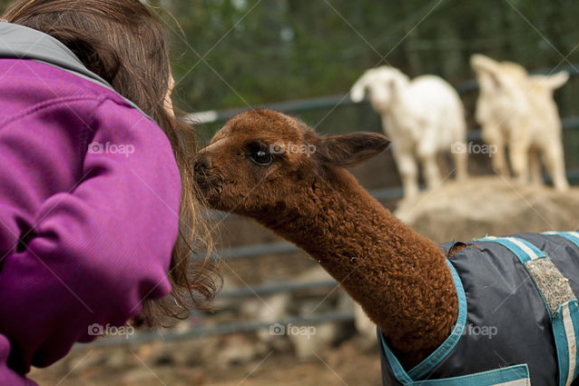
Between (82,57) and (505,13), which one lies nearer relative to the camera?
(82,57)

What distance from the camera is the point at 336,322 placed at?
758cm

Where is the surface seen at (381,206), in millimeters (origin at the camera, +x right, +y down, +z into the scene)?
(357, 52, 2898)

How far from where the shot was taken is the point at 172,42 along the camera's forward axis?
1939 millimetres

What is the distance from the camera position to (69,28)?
159 cm

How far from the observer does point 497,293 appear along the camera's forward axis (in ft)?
8.65

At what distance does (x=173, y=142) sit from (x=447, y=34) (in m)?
10.7

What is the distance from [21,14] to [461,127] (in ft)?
20.2

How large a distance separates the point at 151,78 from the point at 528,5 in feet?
30.3

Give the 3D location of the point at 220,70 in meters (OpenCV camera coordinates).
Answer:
(-0.85, -1.52, 9.17)

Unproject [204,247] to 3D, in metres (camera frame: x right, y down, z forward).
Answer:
(-0.23, 0.15, 2.02)

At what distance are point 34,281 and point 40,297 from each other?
0.11 ft

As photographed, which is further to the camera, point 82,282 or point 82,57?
point 82,57

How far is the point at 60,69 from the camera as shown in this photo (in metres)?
1.43

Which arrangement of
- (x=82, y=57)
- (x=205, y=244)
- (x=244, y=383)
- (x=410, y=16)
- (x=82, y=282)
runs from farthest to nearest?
(x=410, y=16)
(x=244, y=383)
(x=205, y=244)
(x=82, y=57)
(x=82, y=282)

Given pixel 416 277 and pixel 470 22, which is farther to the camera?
pixel 470 22

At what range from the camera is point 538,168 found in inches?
287

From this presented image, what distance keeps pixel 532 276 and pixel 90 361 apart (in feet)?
20.4

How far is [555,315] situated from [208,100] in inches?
280

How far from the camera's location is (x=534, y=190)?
19.7ft

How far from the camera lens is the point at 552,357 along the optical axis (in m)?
2.59

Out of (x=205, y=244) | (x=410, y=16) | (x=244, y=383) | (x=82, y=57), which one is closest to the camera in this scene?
(x=82, y=57)

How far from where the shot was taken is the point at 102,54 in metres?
1.57
